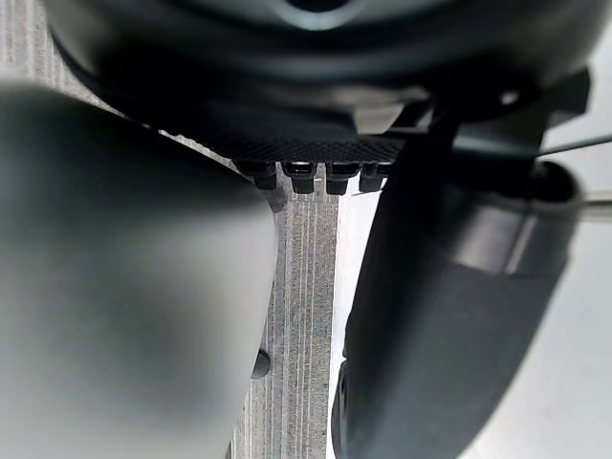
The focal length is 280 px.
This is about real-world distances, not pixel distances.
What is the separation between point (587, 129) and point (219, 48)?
152mm

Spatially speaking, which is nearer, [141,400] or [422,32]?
[422,32]

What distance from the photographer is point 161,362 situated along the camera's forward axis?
0.221ft

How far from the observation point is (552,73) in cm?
4.3

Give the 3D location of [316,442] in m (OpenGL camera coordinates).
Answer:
(-0.008, -0.449, -0.648)

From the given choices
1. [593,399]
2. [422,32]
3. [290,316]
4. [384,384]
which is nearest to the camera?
[422,32]

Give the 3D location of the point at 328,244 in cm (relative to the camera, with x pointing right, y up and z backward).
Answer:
(1.7, 0.1, -59.3)

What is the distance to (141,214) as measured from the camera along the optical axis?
0.061m

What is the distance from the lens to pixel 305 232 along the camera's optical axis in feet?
1.933

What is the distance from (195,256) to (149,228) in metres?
0.013

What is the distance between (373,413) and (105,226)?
0.228ft

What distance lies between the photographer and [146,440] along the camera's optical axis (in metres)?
0.081

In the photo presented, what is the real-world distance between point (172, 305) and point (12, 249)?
0.100ft

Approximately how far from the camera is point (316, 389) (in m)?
0.631

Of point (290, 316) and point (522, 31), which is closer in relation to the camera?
point (522, 31)

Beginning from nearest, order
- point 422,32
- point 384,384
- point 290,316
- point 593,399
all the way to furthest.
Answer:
1. point 422,32
2. point 384,384
3. point 593,399
4. point 290,316

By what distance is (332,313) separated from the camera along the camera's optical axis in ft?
2.008

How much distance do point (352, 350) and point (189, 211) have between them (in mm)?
53

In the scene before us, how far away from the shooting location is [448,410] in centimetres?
5.7

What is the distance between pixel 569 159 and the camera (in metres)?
0.124

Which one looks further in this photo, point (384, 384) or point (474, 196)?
point (384, 384)

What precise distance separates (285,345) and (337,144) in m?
0.605

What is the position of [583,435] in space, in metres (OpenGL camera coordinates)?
(0.111, -0.081, -0.117)
